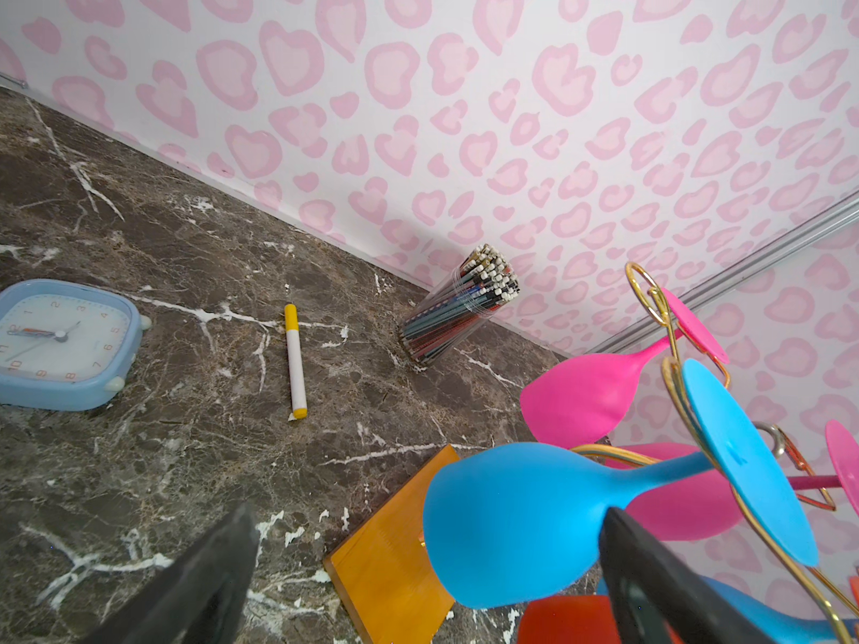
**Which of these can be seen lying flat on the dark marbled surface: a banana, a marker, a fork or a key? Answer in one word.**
Marker

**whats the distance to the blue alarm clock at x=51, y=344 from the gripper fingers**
33.8 centimetres.

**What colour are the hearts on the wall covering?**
The hearts on the wall covering are pink.

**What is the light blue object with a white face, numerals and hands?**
An analogue alarm clock

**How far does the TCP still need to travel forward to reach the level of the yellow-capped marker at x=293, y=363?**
That'd be 29.9 centimetres.

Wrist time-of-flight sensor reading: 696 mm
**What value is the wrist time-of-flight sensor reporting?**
The wrist time-of-flight sensor is reporting 696 mm.

